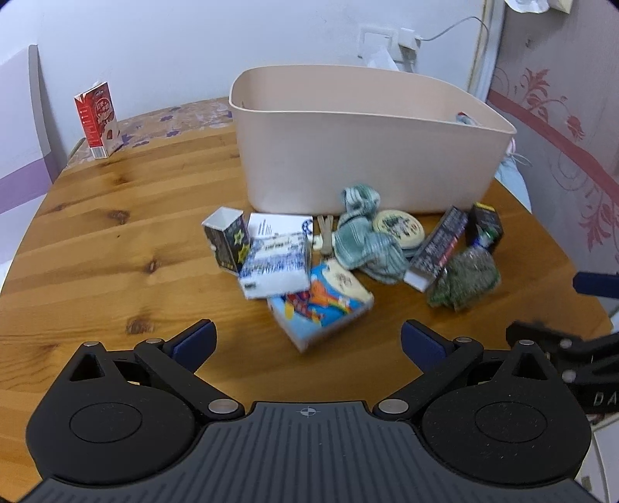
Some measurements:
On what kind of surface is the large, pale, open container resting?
A wooden tabletop
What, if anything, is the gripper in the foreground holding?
The gripper in the foreground is not holding anything.
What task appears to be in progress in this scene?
Sorting or packing small items
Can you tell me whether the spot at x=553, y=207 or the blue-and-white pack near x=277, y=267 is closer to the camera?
The blue-and-white pack near x=277, y=267
